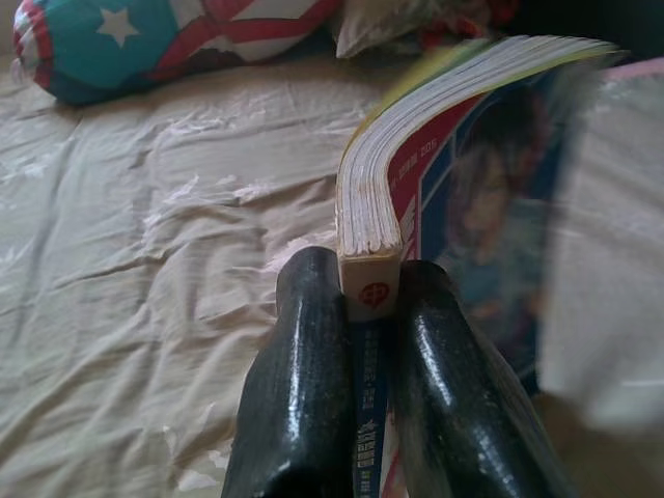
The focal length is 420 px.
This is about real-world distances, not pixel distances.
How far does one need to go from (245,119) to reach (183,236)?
0.971 feet

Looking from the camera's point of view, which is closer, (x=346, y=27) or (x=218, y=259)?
(x=218, y=259)

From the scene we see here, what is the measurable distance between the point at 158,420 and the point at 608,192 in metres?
0.457

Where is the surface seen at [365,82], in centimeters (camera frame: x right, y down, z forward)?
(6.3, -32.4, 79.4)

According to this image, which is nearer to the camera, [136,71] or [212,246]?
[212,246]

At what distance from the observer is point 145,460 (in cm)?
34.9

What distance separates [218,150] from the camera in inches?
26.81

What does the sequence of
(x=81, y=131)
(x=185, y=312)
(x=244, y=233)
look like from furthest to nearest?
(x=81, y=131) → (x=244, y=233) → (x=185, y=312)

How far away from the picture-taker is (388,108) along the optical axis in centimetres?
10.6

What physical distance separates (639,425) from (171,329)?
0.405 metres

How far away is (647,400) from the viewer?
231mm

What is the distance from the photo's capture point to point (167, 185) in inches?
24.81

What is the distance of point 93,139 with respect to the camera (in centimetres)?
75.2

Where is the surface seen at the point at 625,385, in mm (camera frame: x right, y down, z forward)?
(172, 79, 240)

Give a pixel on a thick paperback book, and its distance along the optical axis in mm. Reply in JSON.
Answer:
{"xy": [415, 157], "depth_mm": 99}

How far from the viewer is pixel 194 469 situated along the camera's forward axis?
0.340 meters

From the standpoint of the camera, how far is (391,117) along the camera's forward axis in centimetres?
10.2

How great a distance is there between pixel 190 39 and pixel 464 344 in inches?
36.83
